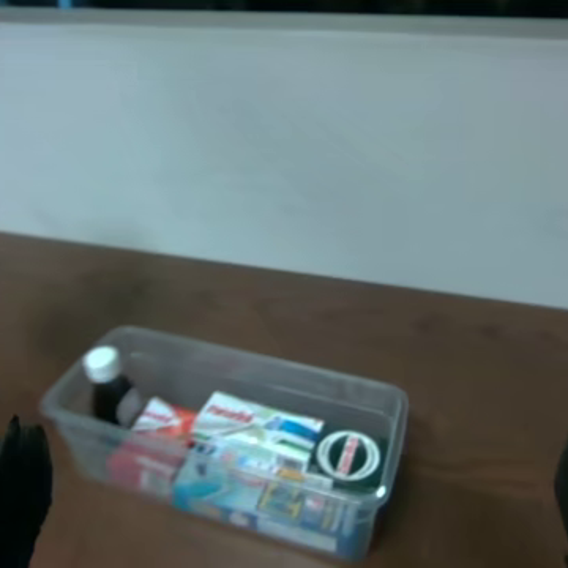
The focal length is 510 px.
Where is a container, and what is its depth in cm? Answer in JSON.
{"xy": [319, 518], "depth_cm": 41.4}
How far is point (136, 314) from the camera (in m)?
0.74
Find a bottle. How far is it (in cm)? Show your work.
Position in the image: (115, 396)
Edges: (93, 390), (130, 383)
Span in pixels = √((130 - 93)² + (390 - 383)²) = 38 px
True span ≈ 3.5 cm
Depth = focal length × true span / span in pixels = 510 × 3.5 / 38 = 47.0 cm
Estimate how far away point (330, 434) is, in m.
0.49
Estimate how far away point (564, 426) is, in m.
0.56
